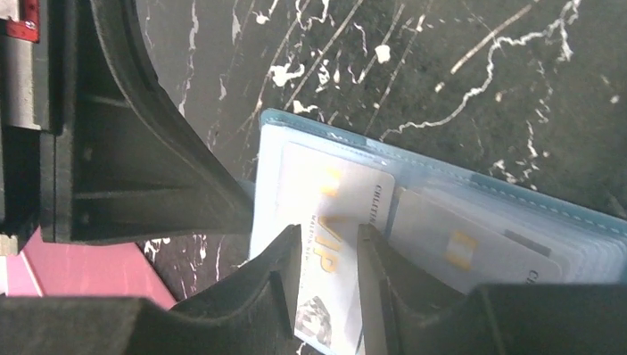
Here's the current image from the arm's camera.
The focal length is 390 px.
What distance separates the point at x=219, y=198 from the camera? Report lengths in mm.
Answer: It's 184 millimetres away.
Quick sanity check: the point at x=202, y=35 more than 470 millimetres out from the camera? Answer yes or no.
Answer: no
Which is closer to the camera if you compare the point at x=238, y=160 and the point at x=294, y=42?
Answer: The point at x=294, y=42, I think.
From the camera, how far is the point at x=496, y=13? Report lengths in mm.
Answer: About 115 millimetres.
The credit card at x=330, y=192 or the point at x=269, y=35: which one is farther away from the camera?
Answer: Probably the point at x=269, y=35.
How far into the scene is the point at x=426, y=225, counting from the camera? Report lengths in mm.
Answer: 125 millimetres from the camera.
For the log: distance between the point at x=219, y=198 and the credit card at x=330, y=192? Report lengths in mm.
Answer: Approximately 58 millimetres.
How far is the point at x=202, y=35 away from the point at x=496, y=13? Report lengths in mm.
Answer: Approximately 159 millimetres.
